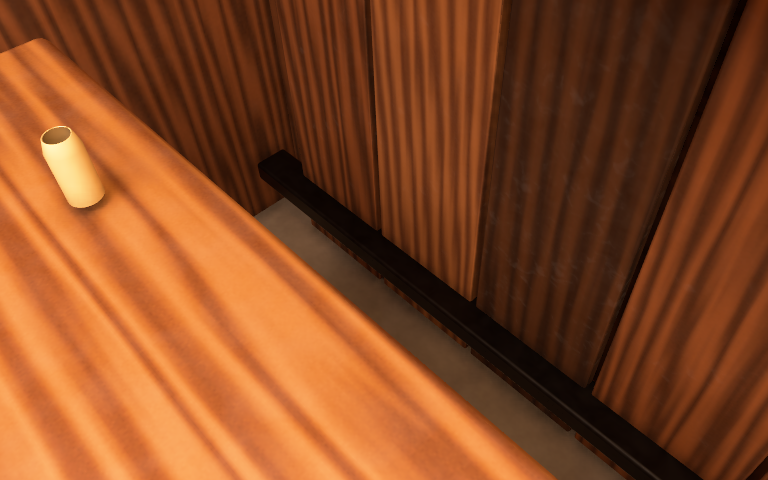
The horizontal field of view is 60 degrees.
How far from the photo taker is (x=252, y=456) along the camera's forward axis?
0.490 meters

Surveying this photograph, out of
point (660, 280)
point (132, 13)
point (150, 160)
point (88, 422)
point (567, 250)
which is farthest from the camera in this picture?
point (132, 13)

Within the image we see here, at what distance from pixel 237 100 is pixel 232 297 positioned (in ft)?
4.262

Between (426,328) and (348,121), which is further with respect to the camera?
(426,328)

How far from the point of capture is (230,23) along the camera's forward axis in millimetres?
1643

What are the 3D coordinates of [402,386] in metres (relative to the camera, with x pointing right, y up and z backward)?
(0.014, -0.114, -0.524)

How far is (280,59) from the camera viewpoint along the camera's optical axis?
5.934 ft

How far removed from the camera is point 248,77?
177.3 cm

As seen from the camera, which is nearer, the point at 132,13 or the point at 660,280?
the point at 660,280

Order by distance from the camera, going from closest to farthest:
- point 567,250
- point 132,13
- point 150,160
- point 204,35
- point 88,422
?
1. point 88,422
2. point 150,160
3. point 567,250
4. point 132,13
5. point 204,35

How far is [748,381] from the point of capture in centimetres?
105.9

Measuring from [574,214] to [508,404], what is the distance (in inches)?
25.69

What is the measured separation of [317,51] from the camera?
1483mm

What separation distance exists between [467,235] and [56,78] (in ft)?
2.830

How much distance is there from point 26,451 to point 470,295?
3.816 ft

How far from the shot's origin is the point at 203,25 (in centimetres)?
159.3

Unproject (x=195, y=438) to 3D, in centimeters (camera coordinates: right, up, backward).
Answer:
(-14.1, -14.8, -50.0)

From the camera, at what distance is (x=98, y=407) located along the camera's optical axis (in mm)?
520

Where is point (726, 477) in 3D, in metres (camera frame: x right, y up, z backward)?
(0.626, -0.434, -1.227)

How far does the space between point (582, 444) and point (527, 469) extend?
1.178 m

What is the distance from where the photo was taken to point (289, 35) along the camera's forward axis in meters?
1.536

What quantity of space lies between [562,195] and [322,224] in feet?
2.679

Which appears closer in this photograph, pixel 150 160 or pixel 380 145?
pixel 150 160
